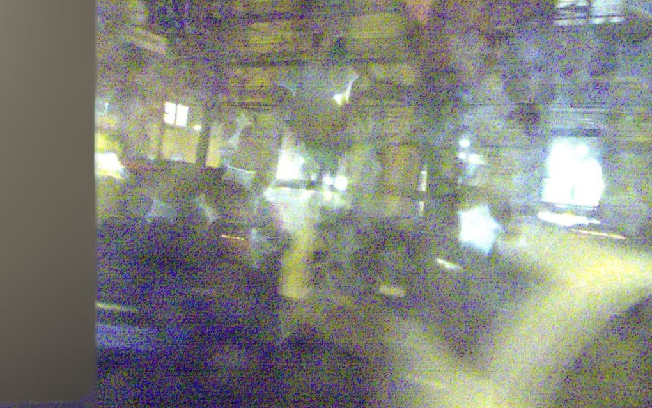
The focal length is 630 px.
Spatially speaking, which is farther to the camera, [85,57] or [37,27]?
[85,57]

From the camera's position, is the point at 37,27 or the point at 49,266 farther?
the point at 37,27

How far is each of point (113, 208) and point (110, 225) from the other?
4.1 inches

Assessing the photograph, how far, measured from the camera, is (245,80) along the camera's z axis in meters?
14.7

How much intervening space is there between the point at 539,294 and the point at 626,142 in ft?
32.4

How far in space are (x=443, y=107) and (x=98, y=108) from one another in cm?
568

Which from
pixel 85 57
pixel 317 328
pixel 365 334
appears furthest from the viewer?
pixel 85 57

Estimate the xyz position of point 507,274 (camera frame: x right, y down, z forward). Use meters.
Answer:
(0.61, 0.23, 2.12)

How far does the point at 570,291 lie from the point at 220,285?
2042 millimetres

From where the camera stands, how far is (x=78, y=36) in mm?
9551

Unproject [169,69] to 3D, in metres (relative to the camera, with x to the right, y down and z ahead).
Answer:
(-2.47, -2.04, 10.02)

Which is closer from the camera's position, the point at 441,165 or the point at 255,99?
the point at 441,165

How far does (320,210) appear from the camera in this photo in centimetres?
881

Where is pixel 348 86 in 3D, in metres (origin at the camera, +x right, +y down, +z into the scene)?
(0.39, -2.01, 11.32)

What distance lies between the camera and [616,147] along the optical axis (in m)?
10.5

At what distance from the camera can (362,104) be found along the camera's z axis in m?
13.0

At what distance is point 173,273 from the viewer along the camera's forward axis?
3165mm

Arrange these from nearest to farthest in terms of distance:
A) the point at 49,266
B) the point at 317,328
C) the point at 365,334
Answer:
the point at 49,266
the point at 317,328
the point at 365,334

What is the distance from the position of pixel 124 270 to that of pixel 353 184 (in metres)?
10.0

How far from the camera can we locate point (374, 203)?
12737 mm

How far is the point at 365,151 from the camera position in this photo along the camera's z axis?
42.4 feet

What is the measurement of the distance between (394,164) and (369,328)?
18.3 feet

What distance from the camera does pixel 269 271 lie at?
3.59 metres
